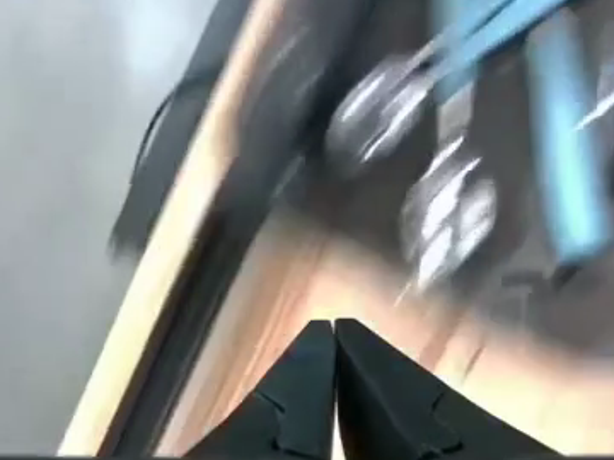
For the fingertips to be even with the light blue handle at (561, 97), the arm must advance 11.2 centimetres.
The side-to-side move that centers the gripper on the light blue handle at (561, 97) is 9.0 centimetres to the right.
Looking through the wrist camera, the vertical separation between the gripper's forward line and the light blue handle at (561, 97) is 3.9 centimetres up.
